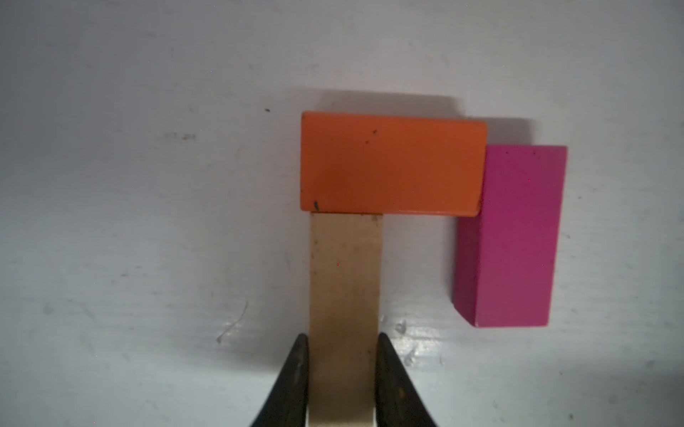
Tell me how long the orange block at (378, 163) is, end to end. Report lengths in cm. My estimate is 5.9 cm.
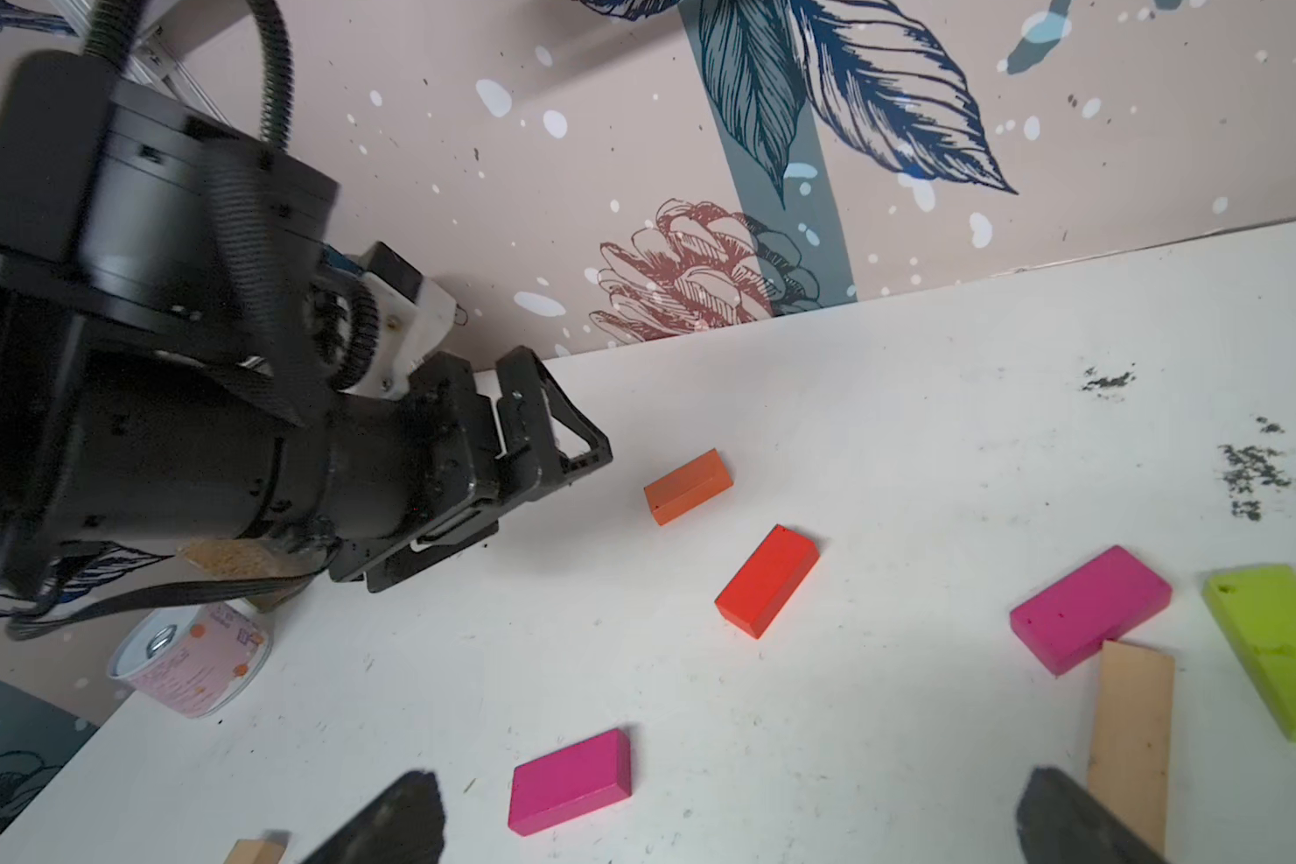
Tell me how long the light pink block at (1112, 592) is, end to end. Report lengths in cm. My estimate is 6.3 cm.
